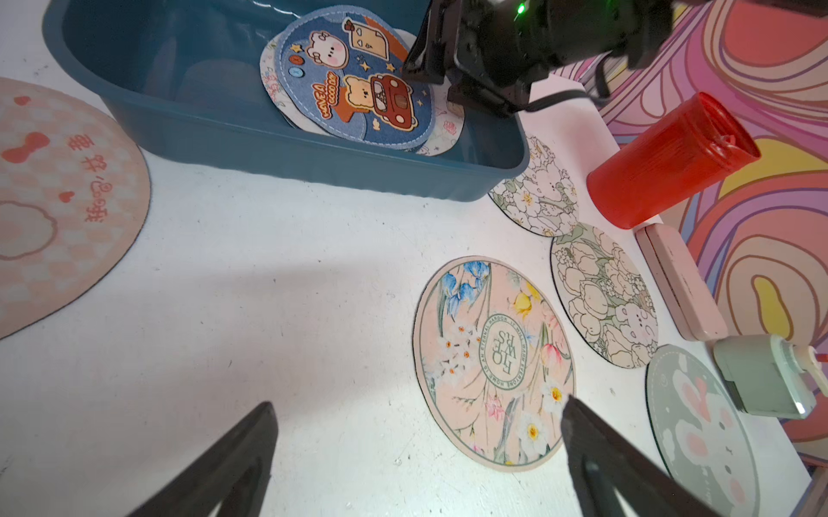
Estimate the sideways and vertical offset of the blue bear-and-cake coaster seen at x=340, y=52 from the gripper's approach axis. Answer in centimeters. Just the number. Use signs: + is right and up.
[-7.9, 12.8]

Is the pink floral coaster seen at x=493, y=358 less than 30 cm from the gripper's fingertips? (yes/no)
Yes

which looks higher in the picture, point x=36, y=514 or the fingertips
The fingertips

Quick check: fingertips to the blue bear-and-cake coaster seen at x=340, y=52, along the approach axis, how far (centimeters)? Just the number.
30.6

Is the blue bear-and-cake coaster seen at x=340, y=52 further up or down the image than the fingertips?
Up

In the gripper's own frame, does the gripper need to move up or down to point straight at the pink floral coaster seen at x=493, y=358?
down

